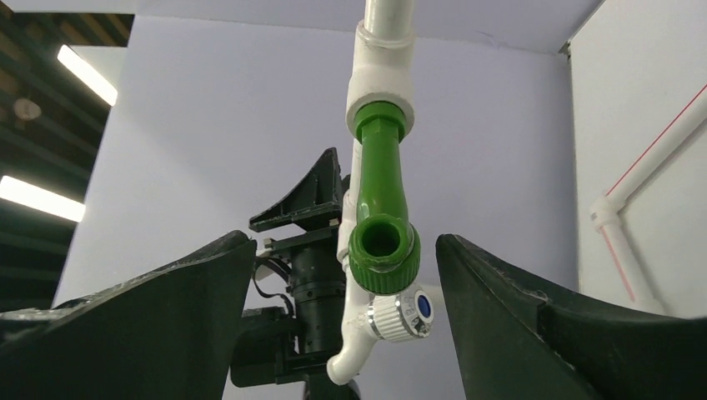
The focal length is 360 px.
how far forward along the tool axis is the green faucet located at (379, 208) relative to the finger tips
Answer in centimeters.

1.0 cm.

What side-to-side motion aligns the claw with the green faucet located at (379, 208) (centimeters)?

Right by 1.4 cm.

